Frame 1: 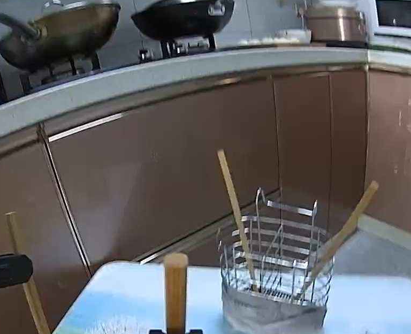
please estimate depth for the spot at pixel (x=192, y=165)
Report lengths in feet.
About 2.3 feet.
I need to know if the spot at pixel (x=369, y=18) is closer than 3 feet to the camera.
No.
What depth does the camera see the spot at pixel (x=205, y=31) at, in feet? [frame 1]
About 3.1 feet.
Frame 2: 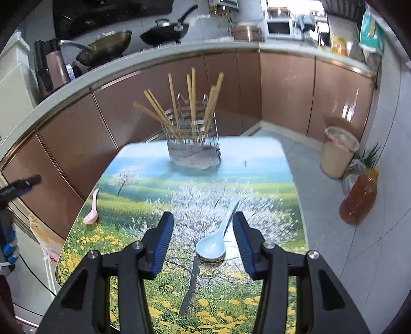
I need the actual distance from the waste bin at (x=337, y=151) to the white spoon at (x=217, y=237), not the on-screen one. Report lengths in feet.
About 3.1 feet.
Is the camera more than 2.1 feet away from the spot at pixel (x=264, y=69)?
Yes.
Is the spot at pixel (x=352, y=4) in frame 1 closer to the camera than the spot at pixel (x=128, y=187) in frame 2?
No.
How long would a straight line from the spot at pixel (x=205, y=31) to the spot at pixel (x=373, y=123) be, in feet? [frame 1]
About 2.5 feet.
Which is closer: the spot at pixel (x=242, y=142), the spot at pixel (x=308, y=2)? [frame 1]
The spot at pixel (x=242, y=142).
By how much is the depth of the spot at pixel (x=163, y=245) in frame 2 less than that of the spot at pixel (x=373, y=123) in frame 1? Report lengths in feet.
3.7 feet.
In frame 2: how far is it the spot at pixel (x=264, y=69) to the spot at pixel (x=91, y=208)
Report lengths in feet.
About 4.5 feet.
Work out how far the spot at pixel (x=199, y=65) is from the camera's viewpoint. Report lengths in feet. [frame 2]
About 2.2 feet.
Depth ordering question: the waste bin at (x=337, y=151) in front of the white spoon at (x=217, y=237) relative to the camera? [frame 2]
No.
